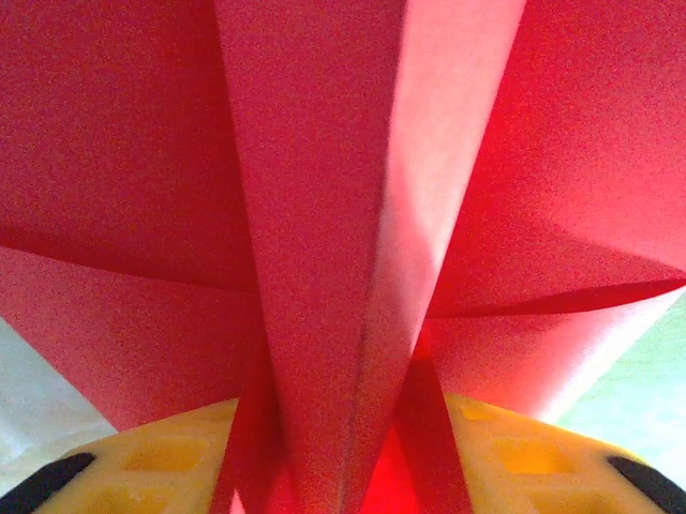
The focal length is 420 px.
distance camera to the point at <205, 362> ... 8.5 centimeters
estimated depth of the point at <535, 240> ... 7.7 centimeters
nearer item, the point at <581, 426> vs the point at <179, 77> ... The point at <179, 77>
